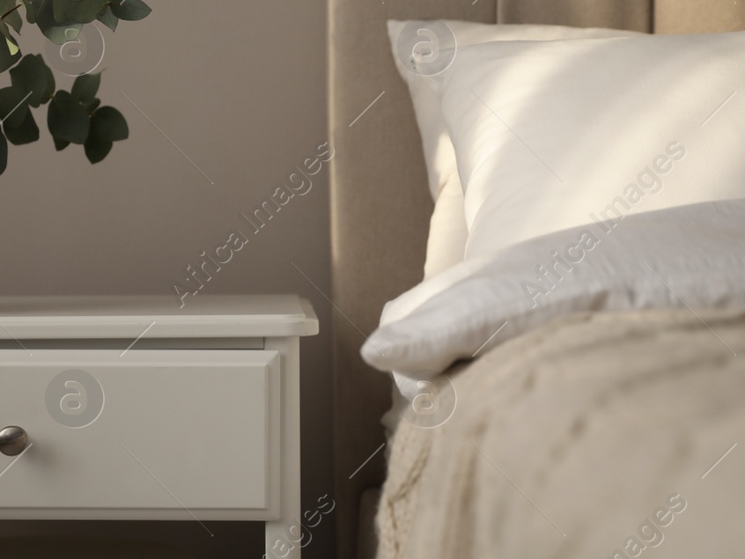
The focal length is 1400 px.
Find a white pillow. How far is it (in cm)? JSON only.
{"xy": [424, 91], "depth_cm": 138.0}
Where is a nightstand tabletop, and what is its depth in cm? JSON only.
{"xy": [40, 317], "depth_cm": 112.7}
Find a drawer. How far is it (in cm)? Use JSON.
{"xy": [47, 394], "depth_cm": 109.9}
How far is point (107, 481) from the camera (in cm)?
109.3
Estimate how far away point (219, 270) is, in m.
1.563
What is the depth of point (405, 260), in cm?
145.0
